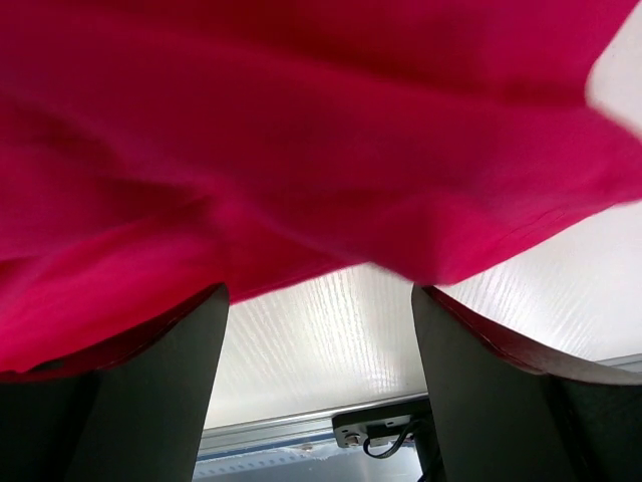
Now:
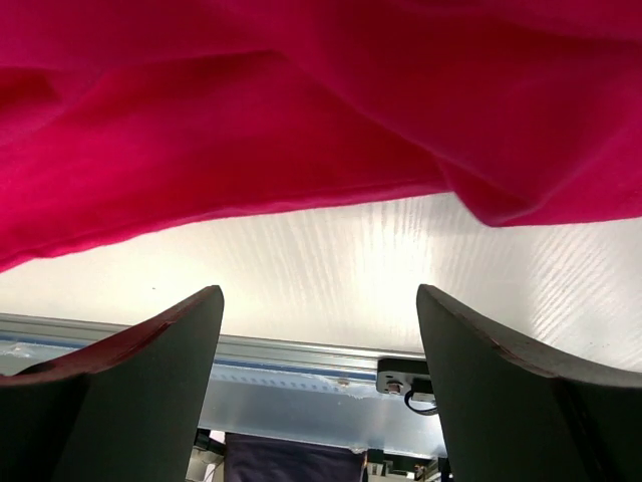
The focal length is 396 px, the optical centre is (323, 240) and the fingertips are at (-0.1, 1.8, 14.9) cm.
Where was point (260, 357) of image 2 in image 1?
[226, 445]
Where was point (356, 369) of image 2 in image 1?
[315, 431]
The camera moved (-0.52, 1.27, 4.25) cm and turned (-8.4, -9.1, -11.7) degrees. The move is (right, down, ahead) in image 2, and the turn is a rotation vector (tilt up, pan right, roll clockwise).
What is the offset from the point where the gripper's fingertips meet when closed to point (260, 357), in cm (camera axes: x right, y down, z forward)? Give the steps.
In image 1: (226, 445)
Lens distortion: small
Without the rotation = (226, 445) rotated by (8.4, 9.1, 11.7) degrees = (264, 356)
Disparity in x = 264 - 260 = 4 px, too small to triangulate
Depth by eye: about 34.8 cm
Right of the camera = (x - centre x) * depth / focal length = (260 - 323) * 34.8 / 396 = -5.5 cm
Down from the camera = (y - centre y) * depth / focal length = (357 - 240) * 34.8 / 396 = 10.3 cm
From the fingertips = (right, down, depth) - fingertips = (-5.5, 10.3, 34.8) - (-0.1, 1.8, 14.9) = (-5.4, 8.5, 19.9) cm
Between the fingers? no
